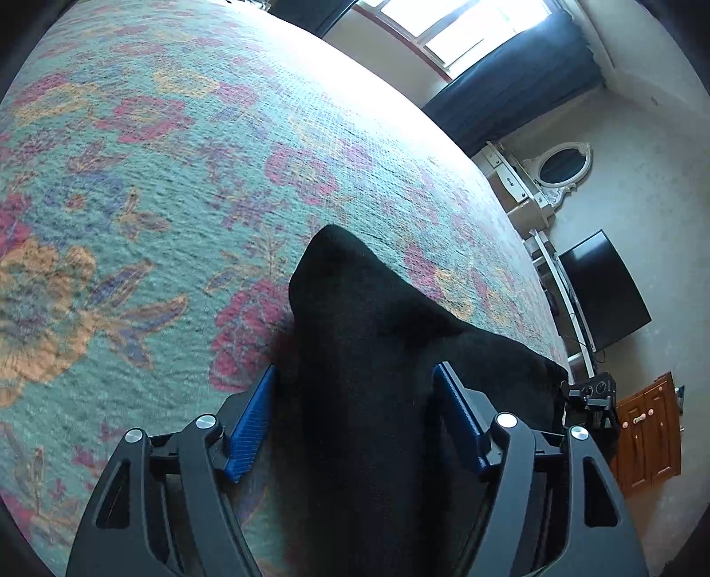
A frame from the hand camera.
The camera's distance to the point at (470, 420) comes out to 8.2 centimeters.
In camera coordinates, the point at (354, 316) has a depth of 13.3 centimeters.
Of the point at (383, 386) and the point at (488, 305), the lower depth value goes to the point at (383, 386).
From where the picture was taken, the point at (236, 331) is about 11.7 centimeters away.
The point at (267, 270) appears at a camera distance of 14.4 centimeters.
